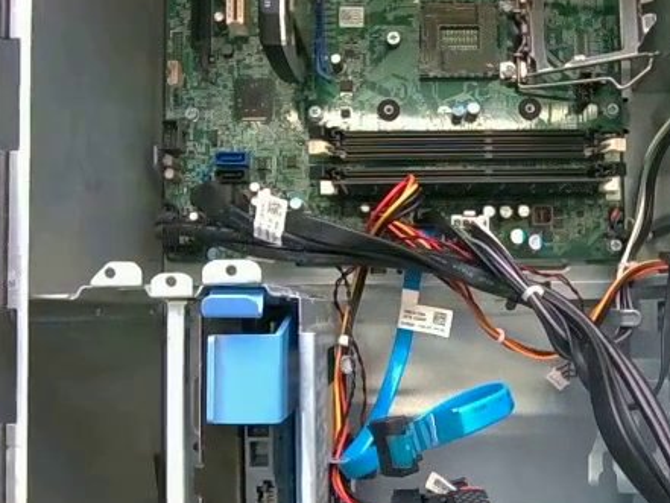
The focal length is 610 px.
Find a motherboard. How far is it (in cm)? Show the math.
Position in the image: (351, 52)
Opposite edges: (166, 88), (622, 88)
Size in the image = 622 - 166 = 456 px
Actual size ≈ 24.4 cm
Depth = focal length · actual size / size in the image = 610 · 24.4 / 456 = 32.6 cm
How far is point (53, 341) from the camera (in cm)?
22.5
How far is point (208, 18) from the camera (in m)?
0.321
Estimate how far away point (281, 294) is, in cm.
18.4
